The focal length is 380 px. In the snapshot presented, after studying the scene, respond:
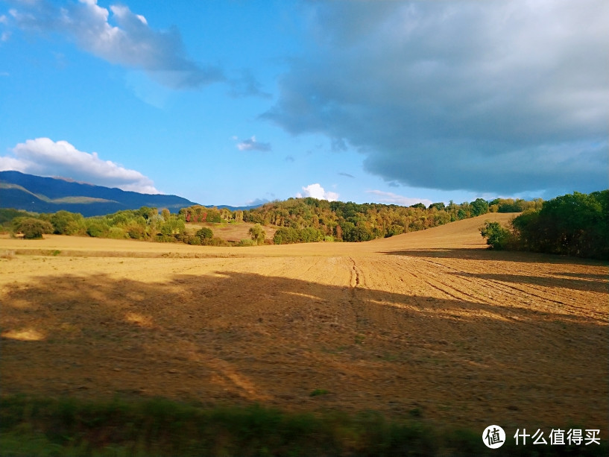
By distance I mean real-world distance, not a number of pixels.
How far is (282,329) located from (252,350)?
2510 millimetres

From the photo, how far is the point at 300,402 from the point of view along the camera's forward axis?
535 cm

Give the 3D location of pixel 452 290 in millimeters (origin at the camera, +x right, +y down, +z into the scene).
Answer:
(7461, 3112, 18891)

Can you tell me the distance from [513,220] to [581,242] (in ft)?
35.9

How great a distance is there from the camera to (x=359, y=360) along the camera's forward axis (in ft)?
25.5

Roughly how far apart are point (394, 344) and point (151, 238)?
73.5 meters

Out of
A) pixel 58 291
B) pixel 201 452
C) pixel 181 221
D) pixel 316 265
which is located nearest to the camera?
pixel 201 452

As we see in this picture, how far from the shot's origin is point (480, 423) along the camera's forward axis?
4656 millimetres

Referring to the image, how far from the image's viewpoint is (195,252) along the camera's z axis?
5188 centimetres

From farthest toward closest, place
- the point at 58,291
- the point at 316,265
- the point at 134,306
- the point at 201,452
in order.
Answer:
1. the point at 316,265
2. the point at 58,291
3. the point at 134,306
4. the point at 201,452

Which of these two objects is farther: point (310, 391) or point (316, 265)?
point (316, 265)

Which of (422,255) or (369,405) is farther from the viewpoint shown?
(422,255)

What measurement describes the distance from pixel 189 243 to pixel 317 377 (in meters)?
72.5

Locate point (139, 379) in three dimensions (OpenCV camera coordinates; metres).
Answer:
(-2.74, 2.50, 6.23)

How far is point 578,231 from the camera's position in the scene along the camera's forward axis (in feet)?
125

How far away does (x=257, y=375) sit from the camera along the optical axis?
6.59 metres

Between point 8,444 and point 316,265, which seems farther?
point 316,265

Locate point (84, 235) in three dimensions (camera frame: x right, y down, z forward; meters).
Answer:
(-42.23, 1.43, 72.12)

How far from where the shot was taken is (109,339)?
30.6 feet

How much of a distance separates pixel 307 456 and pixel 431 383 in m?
3.20

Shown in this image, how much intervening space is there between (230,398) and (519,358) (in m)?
6.27

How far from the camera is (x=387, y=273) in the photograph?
1116 inches

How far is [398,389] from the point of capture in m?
5.96
